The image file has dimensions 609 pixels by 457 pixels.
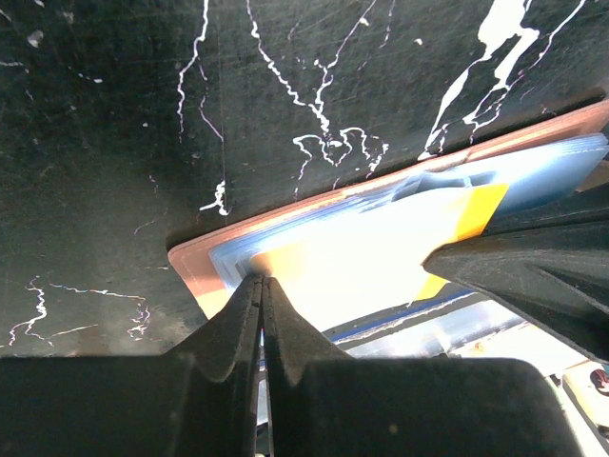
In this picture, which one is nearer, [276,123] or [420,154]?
[276,123]

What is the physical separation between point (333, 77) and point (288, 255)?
0.068 metres

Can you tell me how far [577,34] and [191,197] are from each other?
4.26 inches

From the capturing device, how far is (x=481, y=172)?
14.5 centimetres

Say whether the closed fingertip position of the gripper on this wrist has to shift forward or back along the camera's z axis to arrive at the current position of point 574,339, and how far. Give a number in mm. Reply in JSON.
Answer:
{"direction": "forward", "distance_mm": 24}

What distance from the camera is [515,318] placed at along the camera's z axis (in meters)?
0.714

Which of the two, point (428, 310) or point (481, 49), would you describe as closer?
point (481, 49)

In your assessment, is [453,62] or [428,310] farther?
[428,310]

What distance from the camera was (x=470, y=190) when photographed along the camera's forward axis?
5.78 inches

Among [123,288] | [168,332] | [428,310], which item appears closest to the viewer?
[123,288]

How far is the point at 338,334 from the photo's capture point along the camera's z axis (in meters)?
0.315

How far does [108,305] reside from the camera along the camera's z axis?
0.454 ft

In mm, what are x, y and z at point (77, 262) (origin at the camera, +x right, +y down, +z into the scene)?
(-64, 10, 110)

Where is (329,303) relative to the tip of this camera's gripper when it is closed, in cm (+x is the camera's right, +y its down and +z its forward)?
(2.8, 1.5, 4.1)

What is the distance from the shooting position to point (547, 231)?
0.157m

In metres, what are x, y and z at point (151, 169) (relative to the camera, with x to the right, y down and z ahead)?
(-0.035, -0.013, 0.092)

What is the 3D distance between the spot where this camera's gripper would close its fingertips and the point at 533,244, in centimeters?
10.0

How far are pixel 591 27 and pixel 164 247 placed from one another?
0.424 ft

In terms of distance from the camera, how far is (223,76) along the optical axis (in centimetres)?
7.9

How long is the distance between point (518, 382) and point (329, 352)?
0.162 feet

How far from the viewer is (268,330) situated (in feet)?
0.299

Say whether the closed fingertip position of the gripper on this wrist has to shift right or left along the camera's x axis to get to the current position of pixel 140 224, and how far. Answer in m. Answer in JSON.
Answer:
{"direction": "left", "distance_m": 0.028}

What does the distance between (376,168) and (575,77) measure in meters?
0.065

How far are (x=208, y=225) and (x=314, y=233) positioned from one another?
3.6 centimetres

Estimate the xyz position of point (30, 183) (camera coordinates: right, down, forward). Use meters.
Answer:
(-0.057, -0.010, 0.081)

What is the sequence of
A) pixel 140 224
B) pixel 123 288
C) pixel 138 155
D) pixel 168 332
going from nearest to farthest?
pixel 138 155, pixel 140 224, pixel 123 288, pixel 168 332

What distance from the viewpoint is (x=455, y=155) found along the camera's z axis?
0.454ft
